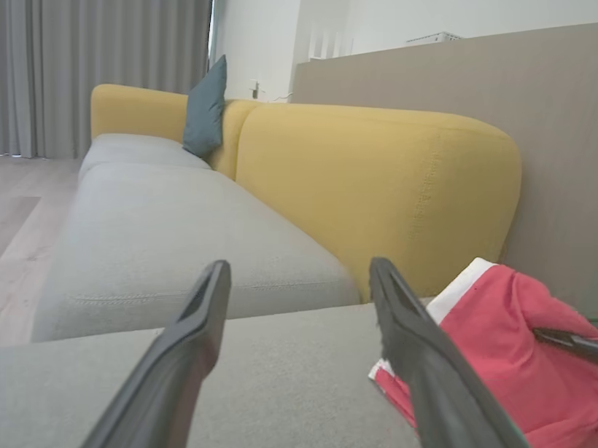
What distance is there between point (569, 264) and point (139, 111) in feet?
8.567

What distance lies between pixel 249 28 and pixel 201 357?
274.3 centimetres

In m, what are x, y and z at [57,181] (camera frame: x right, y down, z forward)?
(-1.628, -0.292, 2.386)

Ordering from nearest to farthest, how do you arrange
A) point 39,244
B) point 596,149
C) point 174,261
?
point 174,261, point 596,149, point 39,244

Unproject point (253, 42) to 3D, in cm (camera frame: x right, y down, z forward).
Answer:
(-29.6, -118.3, 235.9)

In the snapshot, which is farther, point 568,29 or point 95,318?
point 568,29

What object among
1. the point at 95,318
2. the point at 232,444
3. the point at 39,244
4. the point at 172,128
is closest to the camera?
the point at 232,444

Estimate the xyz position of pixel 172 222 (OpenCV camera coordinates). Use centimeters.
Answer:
(-27.0, -0.3, 76.2)

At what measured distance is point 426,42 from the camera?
110.1 cm

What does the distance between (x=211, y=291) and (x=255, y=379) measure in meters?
0.275

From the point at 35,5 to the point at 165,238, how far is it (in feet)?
10.682

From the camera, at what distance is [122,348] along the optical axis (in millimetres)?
361

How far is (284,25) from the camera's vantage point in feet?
6.265

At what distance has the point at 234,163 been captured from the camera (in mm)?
1654

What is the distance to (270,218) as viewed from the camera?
3.215 feet

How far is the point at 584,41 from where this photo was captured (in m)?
0.692

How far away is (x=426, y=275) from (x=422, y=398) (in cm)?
68.4

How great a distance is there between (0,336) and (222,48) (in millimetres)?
2802

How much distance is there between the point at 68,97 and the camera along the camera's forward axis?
3033mm

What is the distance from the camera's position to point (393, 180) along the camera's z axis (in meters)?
0.708

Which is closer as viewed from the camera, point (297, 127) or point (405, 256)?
point (405, 256)

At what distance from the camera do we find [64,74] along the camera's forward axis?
2976mm

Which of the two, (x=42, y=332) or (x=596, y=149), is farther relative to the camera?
(x=596, y=149)
